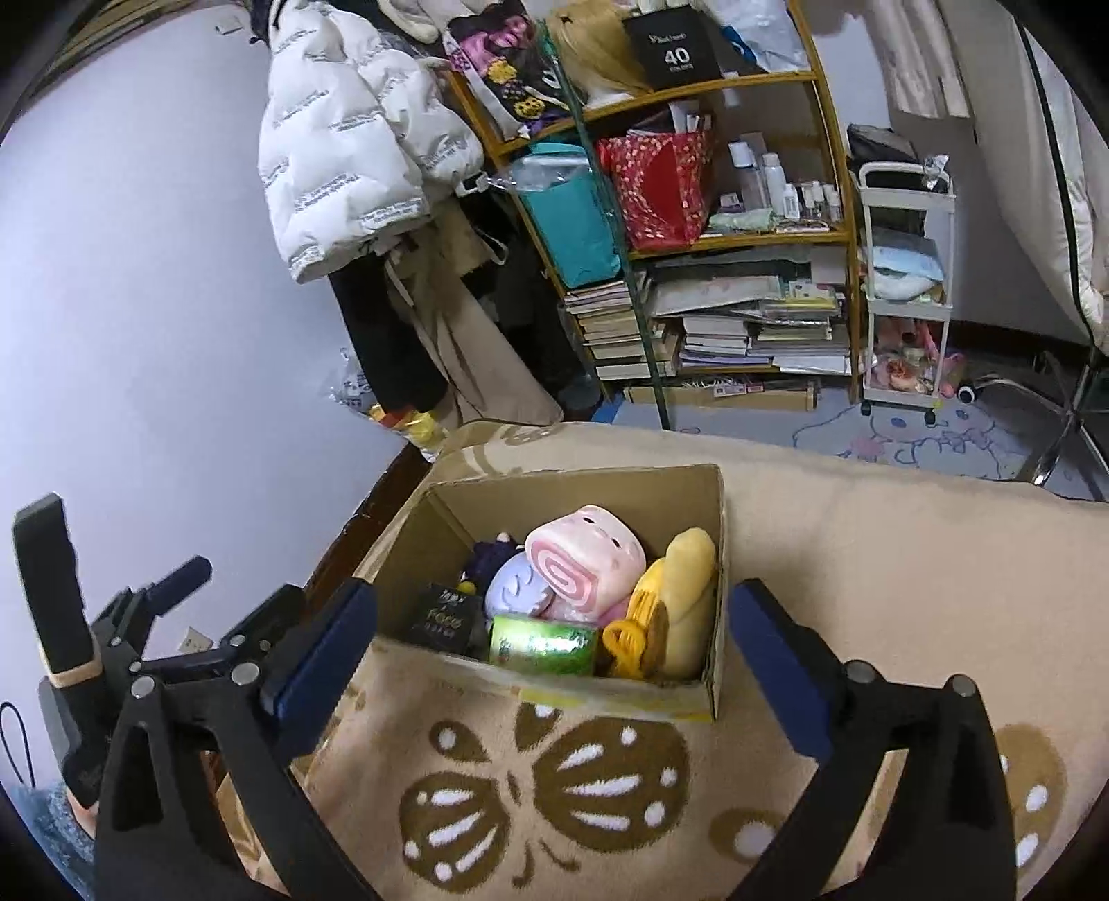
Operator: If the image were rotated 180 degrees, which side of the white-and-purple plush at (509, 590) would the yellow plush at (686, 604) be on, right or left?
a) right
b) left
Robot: b)
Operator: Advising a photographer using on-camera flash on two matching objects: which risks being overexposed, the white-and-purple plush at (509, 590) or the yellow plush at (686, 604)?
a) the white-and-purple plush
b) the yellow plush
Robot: b)
